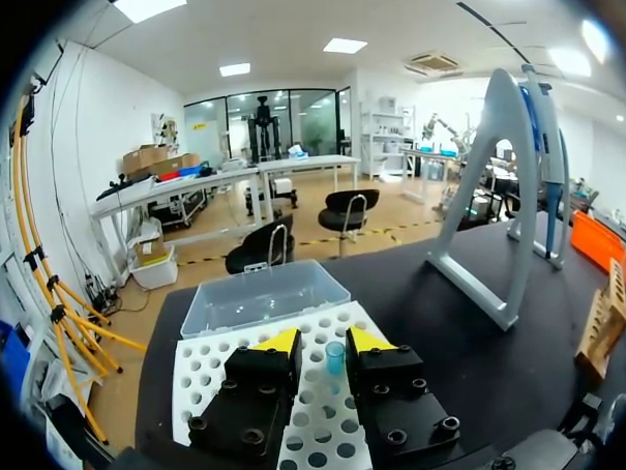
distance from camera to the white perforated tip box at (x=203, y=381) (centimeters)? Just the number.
9
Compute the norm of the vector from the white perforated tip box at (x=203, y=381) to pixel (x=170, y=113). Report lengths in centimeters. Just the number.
519
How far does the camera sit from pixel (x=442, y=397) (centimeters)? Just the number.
12
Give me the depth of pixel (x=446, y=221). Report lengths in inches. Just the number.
10
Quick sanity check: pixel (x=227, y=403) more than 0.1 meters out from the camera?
No
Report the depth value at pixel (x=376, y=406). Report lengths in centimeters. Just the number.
6
